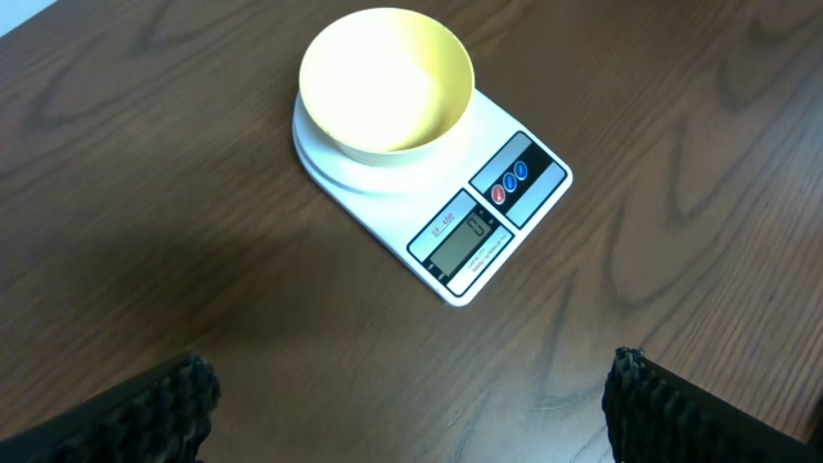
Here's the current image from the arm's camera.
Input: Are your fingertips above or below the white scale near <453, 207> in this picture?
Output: Below.
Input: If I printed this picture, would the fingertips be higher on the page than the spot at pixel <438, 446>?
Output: Yes.
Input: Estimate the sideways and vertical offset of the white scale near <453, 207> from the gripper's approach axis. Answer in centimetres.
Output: Right by 2.9 cm; down by 5.3 cm.
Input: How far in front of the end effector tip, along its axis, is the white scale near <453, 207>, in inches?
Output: 8.9 in.
